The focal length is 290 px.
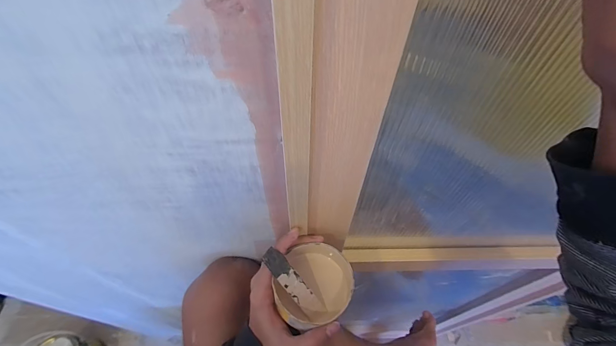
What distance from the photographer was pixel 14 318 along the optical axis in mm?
1166

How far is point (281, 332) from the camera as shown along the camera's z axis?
1.012 feet

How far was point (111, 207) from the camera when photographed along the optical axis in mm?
324

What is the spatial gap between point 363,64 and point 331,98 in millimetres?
31

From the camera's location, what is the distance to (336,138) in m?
0.227

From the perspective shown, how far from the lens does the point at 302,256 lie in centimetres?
35.5

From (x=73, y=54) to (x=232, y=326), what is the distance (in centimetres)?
34.9

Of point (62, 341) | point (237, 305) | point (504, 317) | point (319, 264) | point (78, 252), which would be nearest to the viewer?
point (319, 264)

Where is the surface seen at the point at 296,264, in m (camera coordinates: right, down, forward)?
(-0.014, 0.110, 0.351)

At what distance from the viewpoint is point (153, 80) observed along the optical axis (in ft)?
0.619

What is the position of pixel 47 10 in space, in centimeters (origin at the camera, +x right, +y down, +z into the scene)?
(-13.9, -8.7, 15.3)

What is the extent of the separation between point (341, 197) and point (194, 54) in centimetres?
19.2

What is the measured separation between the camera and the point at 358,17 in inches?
5.93

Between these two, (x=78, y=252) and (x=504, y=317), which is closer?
(x=78, y=252)

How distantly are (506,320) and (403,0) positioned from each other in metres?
1.581

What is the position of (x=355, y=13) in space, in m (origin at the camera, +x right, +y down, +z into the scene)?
(0.025, -0.082, 0.149)

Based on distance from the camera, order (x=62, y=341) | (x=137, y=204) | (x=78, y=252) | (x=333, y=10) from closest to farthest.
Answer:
(x=333, y=10) < (x=137, y=204) < (x=78, y=252) < (x=62, y=341)

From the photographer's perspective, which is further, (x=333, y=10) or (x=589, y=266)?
(x=589, y=266)

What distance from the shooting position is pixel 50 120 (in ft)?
0.715

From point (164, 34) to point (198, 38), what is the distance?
0.72 inches

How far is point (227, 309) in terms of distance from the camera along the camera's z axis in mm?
391

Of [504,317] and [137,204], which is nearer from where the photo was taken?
[137,204]

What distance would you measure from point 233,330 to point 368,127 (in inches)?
12.86
